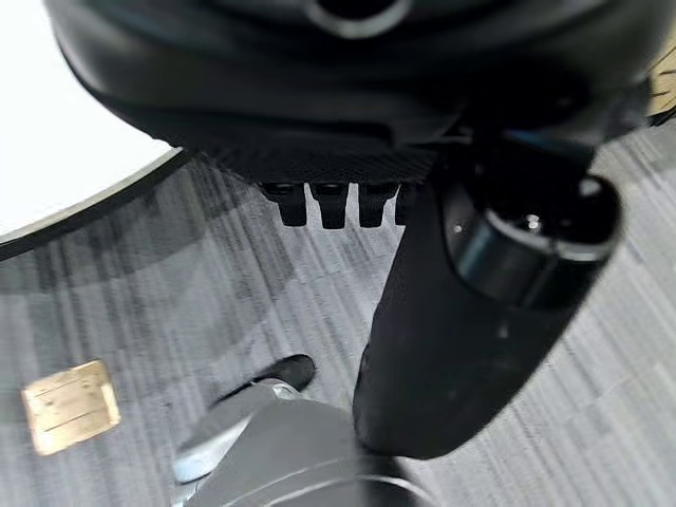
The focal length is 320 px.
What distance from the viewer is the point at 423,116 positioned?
52 millimetres

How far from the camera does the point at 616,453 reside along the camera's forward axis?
668 mm

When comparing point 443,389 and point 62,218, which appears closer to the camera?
point 443,389

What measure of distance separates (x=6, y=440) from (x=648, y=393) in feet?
4.114

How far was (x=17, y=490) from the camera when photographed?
1.598 feet

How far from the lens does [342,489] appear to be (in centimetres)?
12.9

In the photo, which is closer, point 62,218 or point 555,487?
point 62,218

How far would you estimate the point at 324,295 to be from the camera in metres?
0.675

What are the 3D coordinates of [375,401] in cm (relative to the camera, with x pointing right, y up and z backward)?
(0.5, -3.3, -8.0)

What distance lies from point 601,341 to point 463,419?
90.2 centimetres

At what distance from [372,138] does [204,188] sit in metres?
0.752

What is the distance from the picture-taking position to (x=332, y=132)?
5.5cm

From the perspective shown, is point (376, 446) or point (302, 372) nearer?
point (376, 446)

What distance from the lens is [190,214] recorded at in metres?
0.683

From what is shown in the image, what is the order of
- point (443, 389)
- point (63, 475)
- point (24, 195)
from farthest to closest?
point (63, 475) → point (24, 195) → point (443, 389)

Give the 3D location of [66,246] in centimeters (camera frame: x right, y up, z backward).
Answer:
(-55.9, 4.3, -62.2)

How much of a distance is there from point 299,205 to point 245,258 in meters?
0.570

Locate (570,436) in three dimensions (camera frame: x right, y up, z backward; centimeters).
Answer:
(44.5, -34.5, -66.4)

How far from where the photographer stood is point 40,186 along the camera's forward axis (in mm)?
271

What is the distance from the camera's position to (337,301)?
0.676 metres

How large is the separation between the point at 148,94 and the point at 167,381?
0.648 meters

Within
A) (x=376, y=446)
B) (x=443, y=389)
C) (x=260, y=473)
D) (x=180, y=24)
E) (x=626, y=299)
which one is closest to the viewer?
(x=180, y=24)

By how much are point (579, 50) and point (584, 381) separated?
34.27 inches
